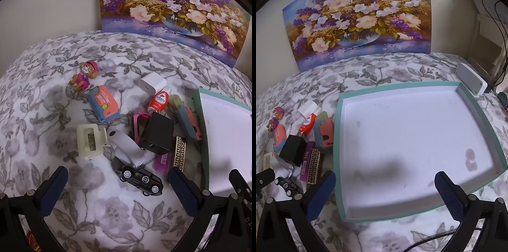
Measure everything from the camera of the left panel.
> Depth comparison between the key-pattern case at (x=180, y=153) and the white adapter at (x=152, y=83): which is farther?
white adapter
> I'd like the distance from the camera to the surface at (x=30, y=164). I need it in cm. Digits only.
16.9
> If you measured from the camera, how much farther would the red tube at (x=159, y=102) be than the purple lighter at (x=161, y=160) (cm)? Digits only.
3.1
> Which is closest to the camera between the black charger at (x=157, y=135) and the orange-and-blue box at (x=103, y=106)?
black charger
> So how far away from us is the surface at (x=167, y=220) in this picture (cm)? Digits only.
14.1
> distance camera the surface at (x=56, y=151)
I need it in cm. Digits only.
18.3
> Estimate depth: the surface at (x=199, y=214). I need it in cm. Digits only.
4.4
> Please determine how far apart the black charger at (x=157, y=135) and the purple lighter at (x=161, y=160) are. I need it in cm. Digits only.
4.7
